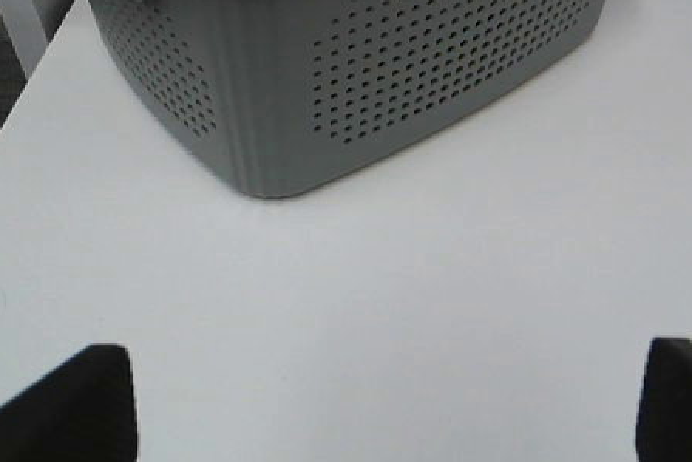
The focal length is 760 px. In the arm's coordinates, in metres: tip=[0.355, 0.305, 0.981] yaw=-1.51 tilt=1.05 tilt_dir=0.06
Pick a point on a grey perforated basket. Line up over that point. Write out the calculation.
Grey perforated basket: at (407, 28)
Going straight down, the gripper lands: below the image
Error right in the image ~ 0.016 m
Error up in the image ~ 0.284 m
Image right, in the arm's axes = (cos(yaw), sin(yaw)) = (cos(-1.51), sin(-1.51)) = (0.061, -0.998)
Image up, in the arm's axes = (-sin(yaw), cos(yaw)) = (0.998, 0.061)
Move = error right * image right + error up * image up = 0.016 * (0.061, -0.998) + 0.284 * (0.998, 0.061) = (0.284, 0.001) m
Target = tip + move = (0.355, 0.305) + (0.284, 0.001) = (0.639, 0.306) m
Distance to move = sqrt(0.284**2 + 0.001**2) = 0.284 m
Lined up to begin with (within 0.02 m)? 0.284 >= 0.02, so no
